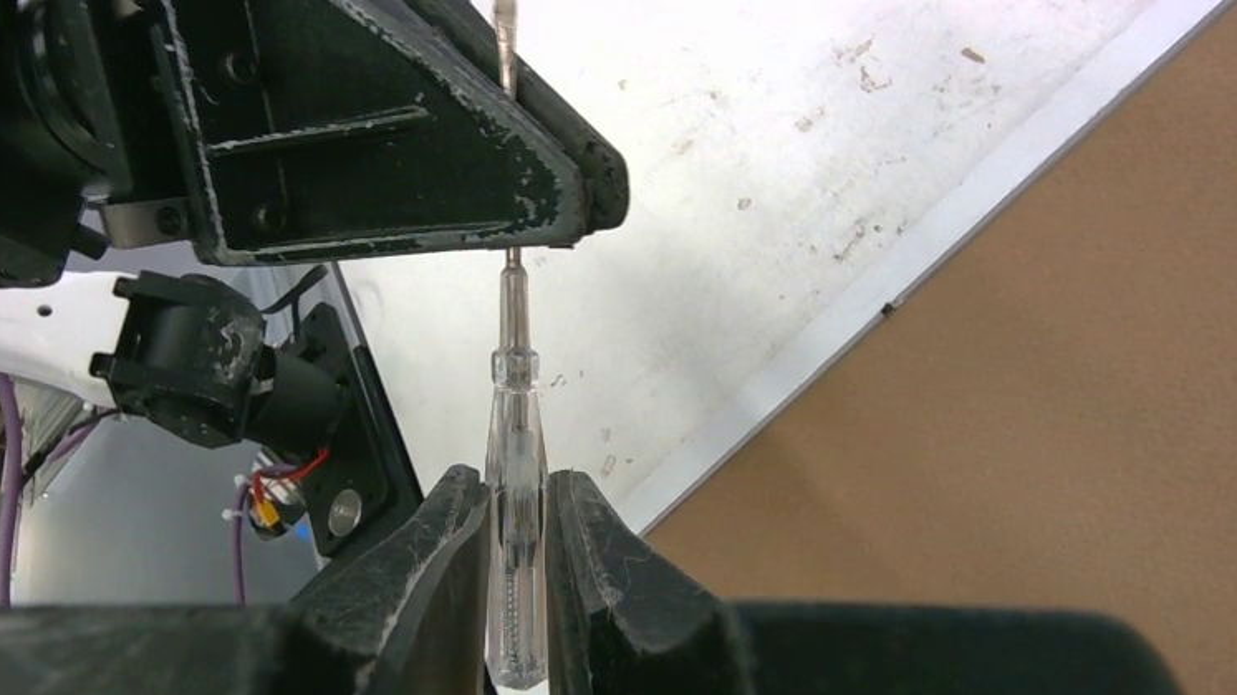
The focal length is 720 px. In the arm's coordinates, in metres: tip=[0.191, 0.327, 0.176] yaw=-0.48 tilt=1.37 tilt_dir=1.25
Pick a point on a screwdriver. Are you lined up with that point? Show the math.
Screwdriver: pixel (515, 455)
Going straight down, the gripper lands at: (518, 484)
Offset right in the picture: about 0.006 m
Offset up in the picture: about 0.002 m
Picture right, in the arm's axes = (cos(yaw), sin(yaw)) = (cos(-0.48), sin(-0.48)) = (0.887, -0.462)
Picture up, in the arm's axes = (-sin(yaw), cos(yaw)) = (0.462, 0.887)
Move = offset right * picture right + offset up * picture up = 0.006 * (0.887, -0.462) + 0.002 * (0.462, 0.887) = (0.006, -0.001) m
Goal = tip + move = (0.191, 0.327) + (0.006, -0.001) = (0.197, 0.326) m
Length of the move = sqrt(0.006^2 + (-0.001)^2) = 0.006 m
Lined up (within 0.02 m)? 0.006 < 0.02, so yes
